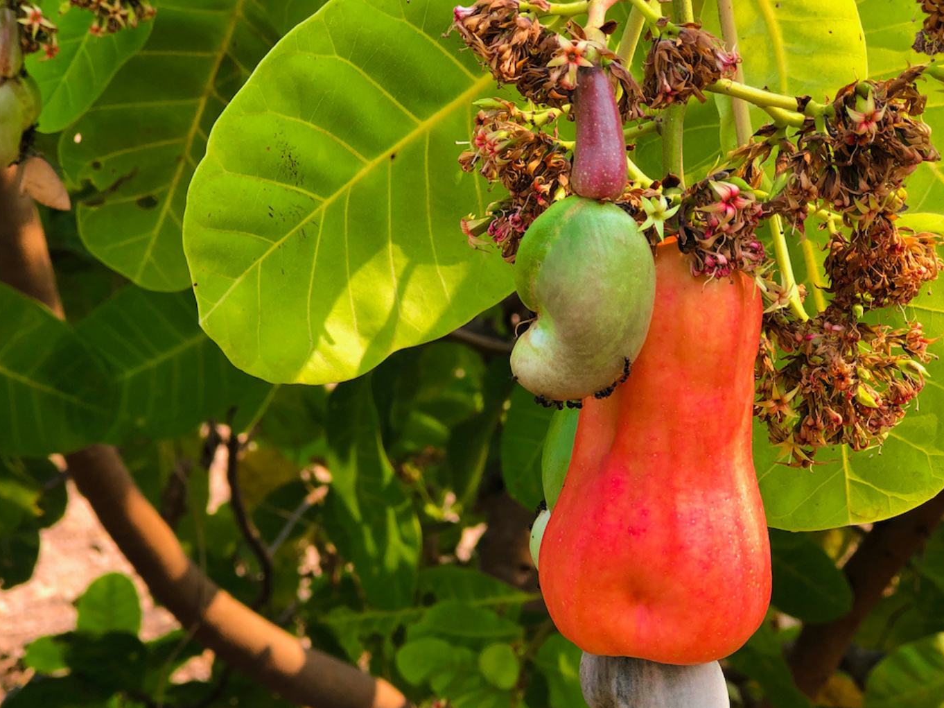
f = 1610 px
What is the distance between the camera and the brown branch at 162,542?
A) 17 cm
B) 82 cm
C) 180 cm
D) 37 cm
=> B) 82 cm
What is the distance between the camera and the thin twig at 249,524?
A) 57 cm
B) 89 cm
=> B) 89 cm
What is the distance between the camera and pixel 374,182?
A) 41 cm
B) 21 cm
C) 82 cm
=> A) 41 cm
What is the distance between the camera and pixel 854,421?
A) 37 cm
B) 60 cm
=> A) 37 cm
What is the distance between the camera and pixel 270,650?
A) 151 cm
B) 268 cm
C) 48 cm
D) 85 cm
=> D) 85 cm
